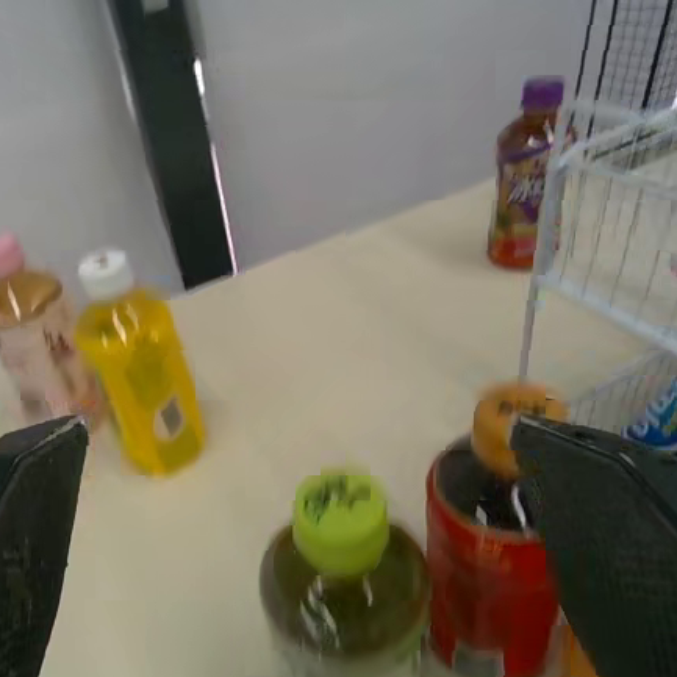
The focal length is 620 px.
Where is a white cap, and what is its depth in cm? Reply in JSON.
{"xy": [105, 269], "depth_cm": 35.4}
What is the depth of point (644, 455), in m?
0.077
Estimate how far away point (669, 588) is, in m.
0.066
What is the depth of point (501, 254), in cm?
56.6
